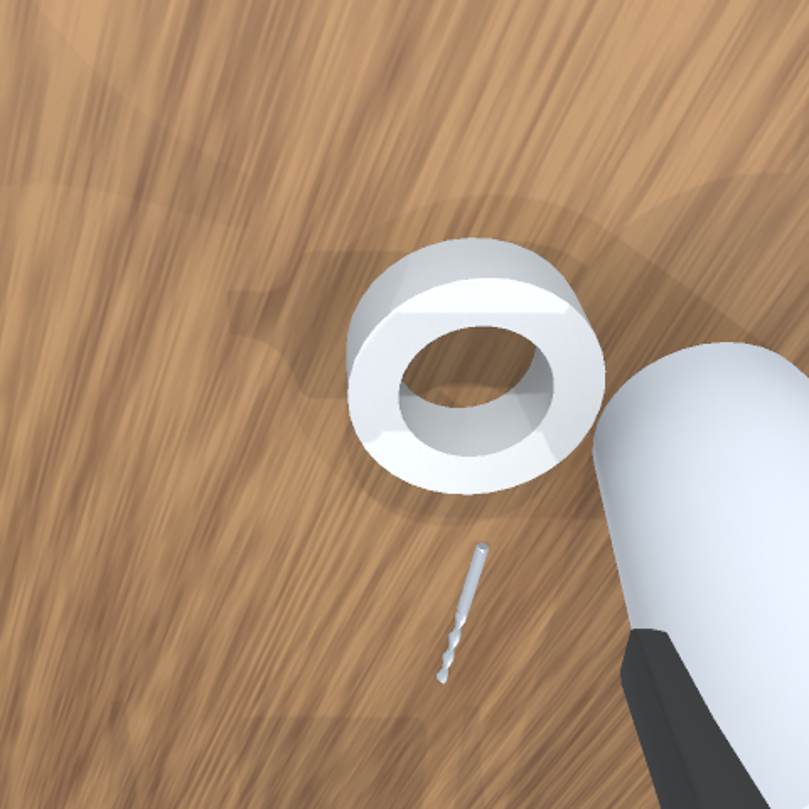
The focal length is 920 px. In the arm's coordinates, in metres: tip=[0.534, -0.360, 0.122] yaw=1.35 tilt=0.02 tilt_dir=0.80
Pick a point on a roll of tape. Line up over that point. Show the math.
Roll of tape: at (499, 425)
Going straight down, the gripper lands at: (282, 293)
Gap right in the picture ≈ 0.048 m
Gap up in the picture ≈ -0.028 m
Picture right, in the arm's axes = (cos(yaw), sin(yaw)) = (cos(1.35), sin(1.35)) = (0.219, 0.976)
Picture up, in the arm's axes = (-sin(yaw), cos(yaw)) = (-0.976, 0.219)
Move = gap right * picture right + gap up * picture up = 0.048 * (0.219, 0.976) + (-0.028) * (-0.976, 0.219) = (0.038, 0.041) m
Goal = tip + move = (0.534, -0.360) + (0.038, 0.041) = (0.572, -0.319) m
Length of the move = sqrt(0.038^2 + 0.041^2) = 0.056 m
Lined up to begin with (within 0.02 m)? 0.056 >= 0.02, so no
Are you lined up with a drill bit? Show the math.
Drill bit: at (464, 607)
Going straight down, the gripper lands at: (282, 293)
Gap right in the picture ≈ 0.046 m
Gap up in the picture ≈ -0.092 m
Picture right, in the arm's axes = (cos(yaw), sin(yaw)) = (cos(1.35), sin(1.35)) = (0.219, 0.976)
Picture up, in the arm's axes = (-sin(yaw), cos(yaw)) = (-0.976, 0.219)
Move = gap right * picture right + gap up * picture up = 0.046 * (0.219, 0.976) + (-0.092) * (-0.976, 0.219) = (0.100, 0.025) m
Goal = tip + move = (0.534, -0.360) + (0.100, 0.025) = (0.634, -0.335) m
Length of the move = sqrt(0.100^2 + 0.025^2) = 0.103 m
Lined up (within 0.02 m)? 0.103 >= 0.02, so no
